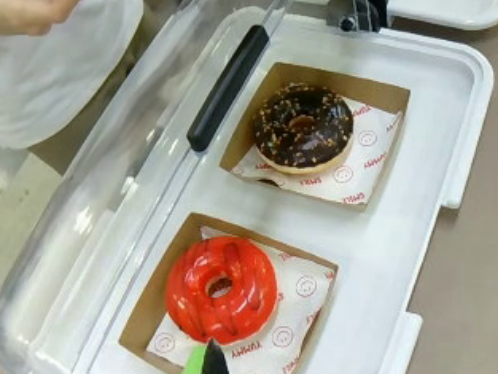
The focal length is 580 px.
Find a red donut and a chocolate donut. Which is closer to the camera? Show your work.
Red donut: at (229, 317), depth ≈ 43.0 cm
Chocolate donut: at (304, 123), depth ≈ 52.6 cm
Depths: 43.0 < 52.6
Answer: red donut
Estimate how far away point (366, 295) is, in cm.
46.0
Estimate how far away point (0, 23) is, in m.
0.420
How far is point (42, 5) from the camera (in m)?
0.416
